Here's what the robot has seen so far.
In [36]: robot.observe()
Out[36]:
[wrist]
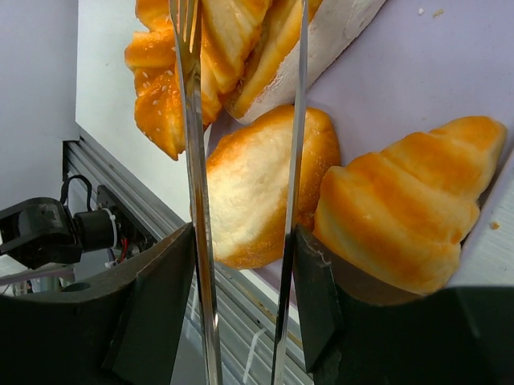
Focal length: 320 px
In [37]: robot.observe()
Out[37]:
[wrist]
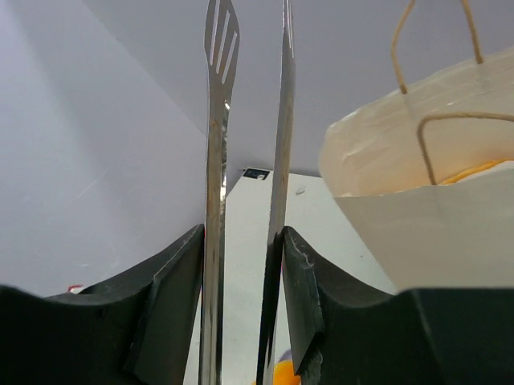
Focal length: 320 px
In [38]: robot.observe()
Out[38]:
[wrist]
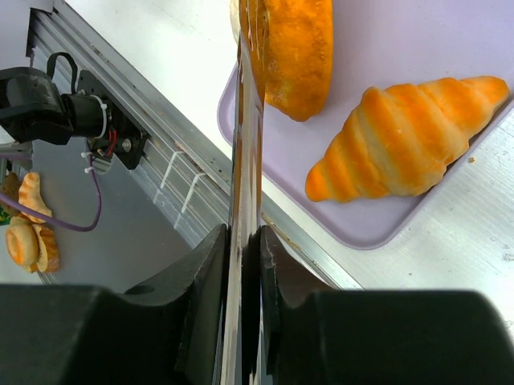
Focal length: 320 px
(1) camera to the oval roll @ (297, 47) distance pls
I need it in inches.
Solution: 8.0 inches
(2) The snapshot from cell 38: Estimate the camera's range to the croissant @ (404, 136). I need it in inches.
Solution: 7.9 inches
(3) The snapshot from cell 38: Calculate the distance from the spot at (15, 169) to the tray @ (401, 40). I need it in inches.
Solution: 35.1 inches
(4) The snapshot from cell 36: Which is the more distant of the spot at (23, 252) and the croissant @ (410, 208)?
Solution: the spot at (23, 252)
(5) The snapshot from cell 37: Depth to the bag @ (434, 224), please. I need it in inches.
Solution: 12.3 inches
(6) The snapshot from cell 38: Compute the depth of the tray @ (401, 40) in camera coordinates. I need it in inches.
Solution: 9.3 inches
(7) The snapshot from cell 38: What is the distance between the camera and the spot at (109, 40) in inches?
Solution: 18.7 inches
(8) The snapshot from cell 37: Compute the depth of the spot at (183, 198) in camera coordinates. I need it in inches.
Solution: 37.9 inches
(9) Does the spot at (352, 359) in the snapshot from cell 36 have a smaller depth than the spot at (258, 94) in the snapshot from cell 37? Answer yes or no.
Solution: yes
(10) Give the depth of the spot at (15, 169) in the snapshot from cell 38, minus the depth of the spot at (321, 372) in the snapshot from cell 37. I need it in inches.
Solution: 27.6 inches
